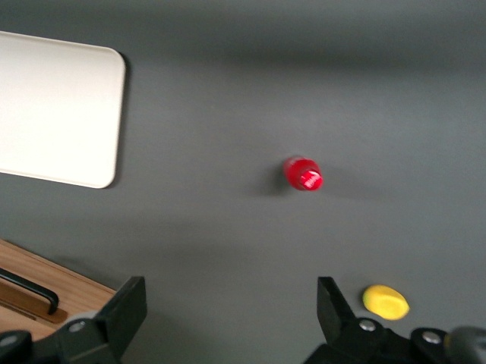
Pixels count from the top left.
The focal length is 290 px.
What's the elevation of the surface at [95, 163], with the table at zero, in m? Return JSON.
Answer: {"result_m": 0.000}
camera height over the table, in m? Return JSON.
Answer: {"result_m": 0.568}
